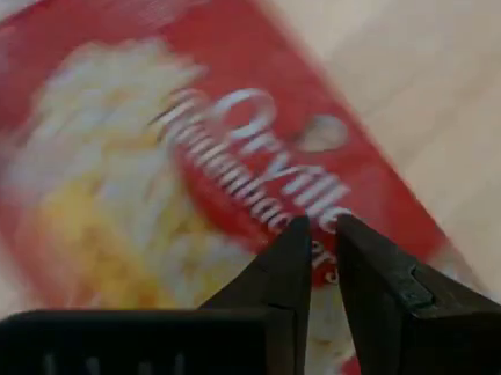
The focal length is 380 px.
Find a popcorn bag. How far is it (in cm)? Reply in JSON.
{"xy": [143, 127], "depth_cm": 11.4}
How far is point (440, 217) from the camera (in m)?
0.130
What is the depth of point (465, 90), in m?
0.138
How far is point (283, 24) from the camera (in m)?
0.129
